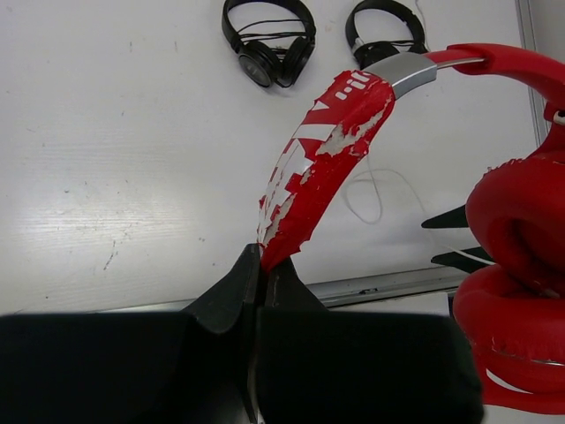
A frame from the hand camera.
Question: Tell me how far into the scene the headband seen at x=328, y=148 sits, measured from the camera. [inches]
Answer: 4.0 inches

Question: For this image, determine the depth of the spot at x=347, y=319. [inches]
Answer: 1.3 inches

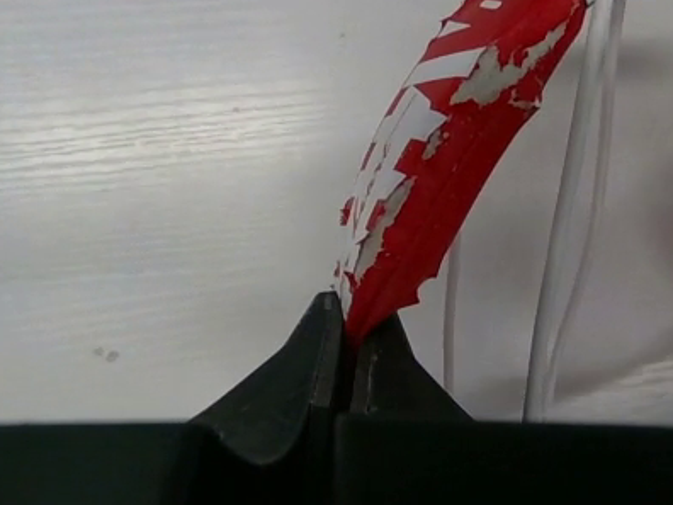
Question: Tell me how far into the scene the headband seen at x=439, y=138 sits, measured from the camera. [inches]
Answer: 4.3 inches

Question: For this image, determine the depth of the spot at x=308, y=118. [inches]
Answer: 9.5 inches

